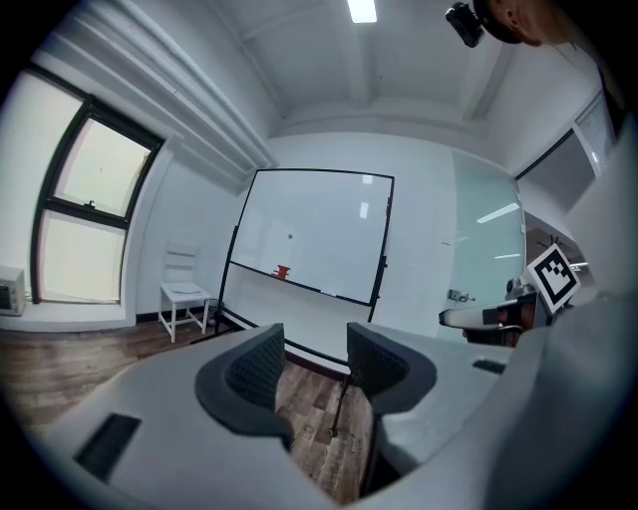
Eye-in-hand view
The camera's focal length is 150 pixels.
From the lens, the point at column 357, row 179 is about 105.2 centimetres away.
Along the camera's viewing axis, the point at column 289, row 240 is 111.5 centimetres out.
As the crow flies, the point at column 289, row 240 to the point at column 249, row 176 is 139.0 centimetres.
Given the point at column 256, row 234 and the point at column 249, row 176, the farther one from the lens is the point at column 249, row 176.
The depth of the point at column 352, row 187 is 105.2 centimetres.
